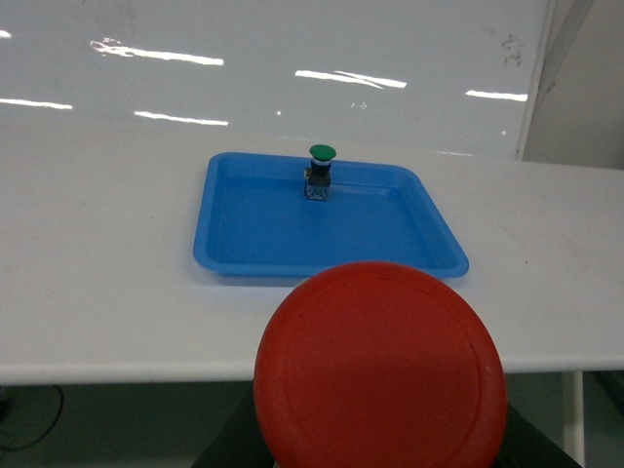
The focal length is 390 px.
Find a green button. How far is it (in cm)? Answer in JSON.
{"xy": [322, 151], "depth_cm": 54.0}
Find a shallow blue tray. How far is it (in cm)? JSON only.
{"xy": [258, 226], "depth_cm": 51.3}
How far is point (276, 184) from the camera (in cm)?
59.4
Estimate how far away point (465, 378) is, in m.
0.063
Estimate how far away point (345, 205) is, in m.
0.585
